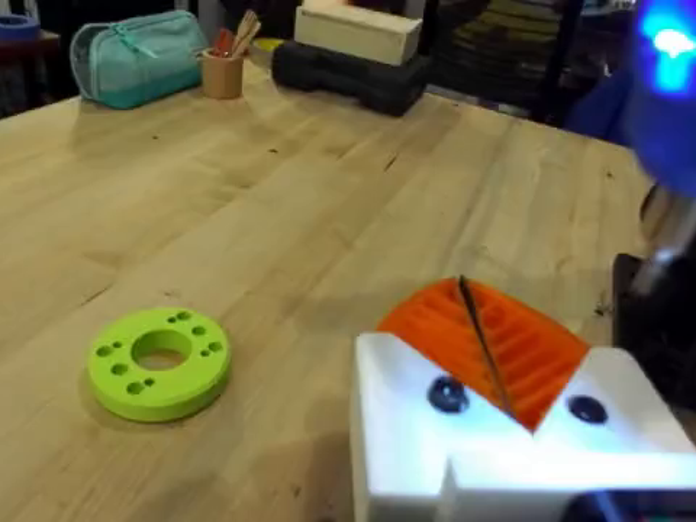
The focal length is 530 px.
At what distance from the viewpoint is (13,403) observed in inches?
13.20

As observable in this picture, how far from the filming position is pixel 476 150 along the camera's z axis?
0.82 meters

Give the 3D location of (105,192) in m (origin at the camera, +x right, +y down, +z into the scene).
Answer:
(-0.260, -0.074, 0.558)

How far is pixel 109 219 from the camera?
517 millimetres

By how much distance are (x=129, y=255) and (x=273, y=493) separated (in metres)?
0.27

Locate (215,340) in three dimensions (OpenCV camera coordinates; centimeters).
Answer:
(-9.6, 5.7, 37.8)

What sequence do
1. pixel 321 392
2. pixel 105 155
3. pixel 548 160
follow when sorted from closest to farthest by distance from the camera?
pixel 321 392 → pixel 105 155 → pixel 548 160

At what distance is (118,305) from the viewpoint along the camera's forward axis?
0.42 metres

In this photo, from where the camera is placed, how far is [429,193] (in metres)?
0.67

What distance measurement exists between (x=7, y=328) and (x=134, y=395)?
132mm

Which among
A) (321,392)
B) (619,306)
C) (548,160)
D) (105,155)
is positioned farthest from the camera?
(548,160)

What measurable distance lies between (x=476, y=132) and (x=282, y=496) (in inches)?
27.93

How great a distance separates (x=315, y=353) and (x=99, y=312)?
0.17 meters

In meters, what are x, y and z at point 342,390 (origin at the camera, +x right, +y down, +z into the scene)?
(-0.004, 0.096, 0.389)

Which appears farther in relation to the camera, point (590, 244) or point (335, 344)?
point (590, 244)

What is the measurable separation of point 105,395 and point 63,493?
0.06m

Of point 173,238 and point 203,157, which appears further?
point 203,157

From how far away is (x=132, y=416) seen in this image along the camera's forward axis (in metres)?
0.33

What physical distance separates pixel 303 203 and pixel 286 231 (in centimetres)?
6.5

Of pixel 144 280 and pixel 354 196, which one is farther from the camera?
pixel 354 196

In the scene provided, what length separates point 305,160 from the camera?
0.70 meters

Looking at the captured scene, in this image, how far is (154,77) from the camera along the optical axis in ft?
2.53

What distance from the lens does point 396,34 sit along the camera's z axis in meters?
0.87
